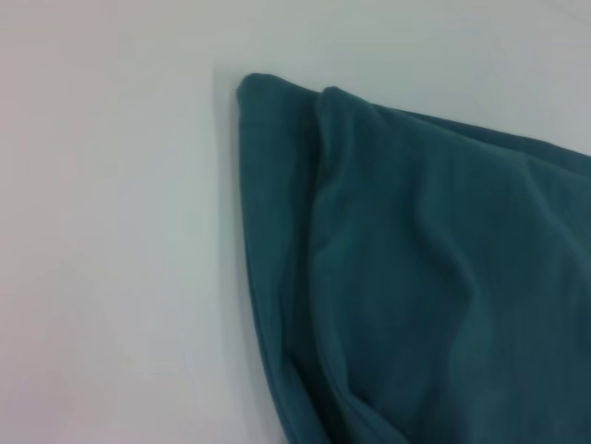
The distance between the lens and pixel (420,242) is 26 cm.
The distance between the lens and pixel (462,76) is 31 cm.
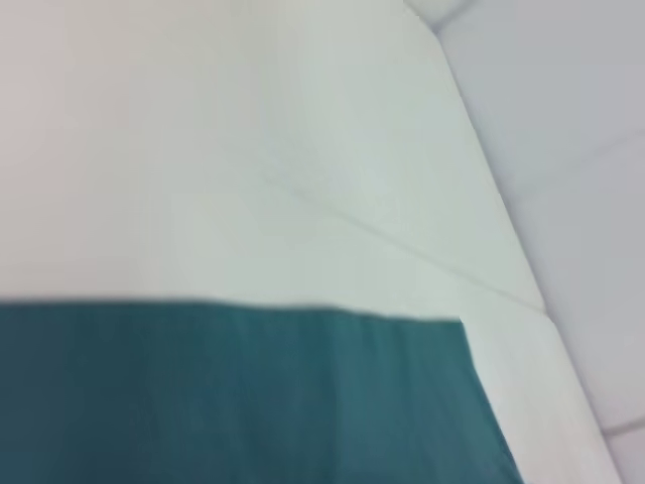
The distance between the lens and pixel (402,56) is 96 cm.
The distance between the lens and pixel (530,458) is 63 cm.
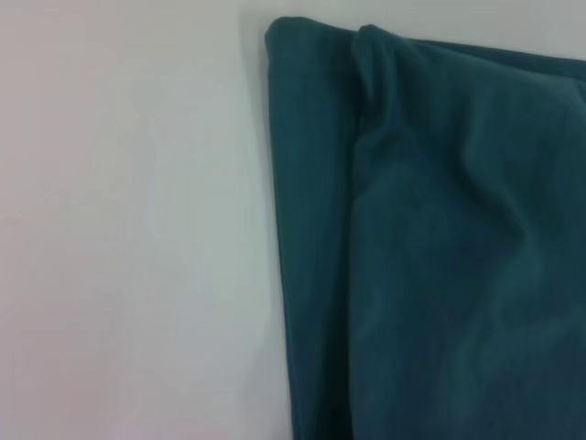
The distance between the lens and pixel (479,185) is 26 cm.
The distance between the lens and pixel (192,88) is 23 cm.
